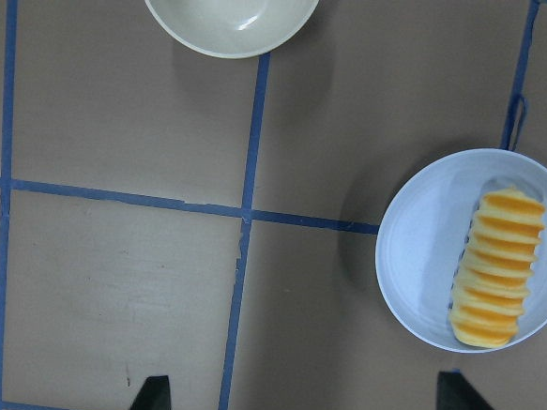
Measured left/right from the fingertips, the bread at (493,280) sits 19 cm right.
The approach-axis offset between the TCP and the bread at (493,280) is 24 cm.
